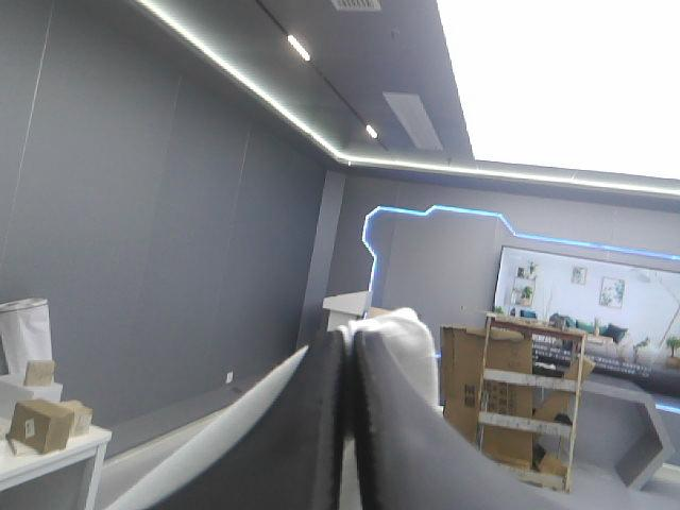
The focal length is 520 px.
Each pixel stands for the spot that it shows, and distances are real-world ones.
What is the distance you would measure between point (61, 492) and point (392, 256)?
14.767ft

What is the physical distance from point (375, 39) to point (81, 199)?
1.928 metres

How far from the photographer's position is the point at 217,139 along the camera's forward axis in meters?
4.341

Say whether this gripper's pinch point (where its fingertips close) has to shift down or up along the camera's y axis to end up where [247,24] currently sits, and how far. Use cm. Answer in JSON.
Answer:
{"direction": "up", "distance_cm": 123.9}

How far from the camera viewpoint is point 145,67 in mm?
3417

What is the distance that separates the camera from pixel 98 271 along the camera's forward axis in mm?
3261

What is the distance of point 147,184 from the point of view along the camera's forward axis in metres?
3.581

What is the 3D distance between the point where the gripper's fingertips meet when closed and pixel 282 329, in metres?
6.101

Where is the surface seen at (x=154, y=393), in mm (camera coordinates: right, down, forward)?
(-1397, 1240, 4003)

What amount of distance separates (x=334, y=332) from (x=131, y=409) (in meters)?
4.131

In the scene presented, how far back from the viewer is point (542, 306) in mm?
5417

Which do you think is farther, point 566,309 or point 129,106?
point 566,309

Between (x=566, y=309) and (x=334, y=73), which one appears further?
(x=566, y=309)

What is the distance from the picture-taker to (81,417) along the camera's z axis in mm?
2275

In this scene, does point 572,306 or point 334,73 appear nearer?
point 334,73

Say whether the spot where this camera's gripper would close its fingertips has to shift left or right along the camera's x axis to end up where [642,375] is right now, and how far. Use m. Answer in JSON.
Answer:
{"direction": "right", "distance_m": 2.798}

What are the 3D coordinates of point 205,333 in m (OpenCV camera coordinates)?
(-1.158, 0.895, 4.568)

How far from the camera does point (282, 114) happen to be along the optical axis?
4.631 m

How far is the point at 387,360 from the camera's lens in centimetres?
10.1

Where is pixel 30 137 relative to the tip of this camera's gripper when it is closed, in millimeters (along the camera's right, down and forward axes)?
(-1580, -505, 2587)

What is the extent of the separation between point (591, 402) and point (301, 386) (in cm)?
562.4

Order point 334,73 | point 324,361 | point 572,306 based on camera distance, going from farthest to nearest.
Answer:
point 572,306 → point 334,73 → point 324,361

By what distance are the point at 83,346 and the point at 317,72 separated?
2.331 m

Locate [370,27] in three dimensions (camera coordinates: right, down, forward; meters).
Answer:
(0.170, -1.105, 2.868)

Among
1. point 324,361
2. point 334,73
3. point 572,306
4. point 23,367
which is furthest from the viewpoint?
point 572,306

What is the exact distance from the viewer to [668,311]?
495.0 cm

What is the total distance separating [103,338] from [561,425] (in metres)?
3.731
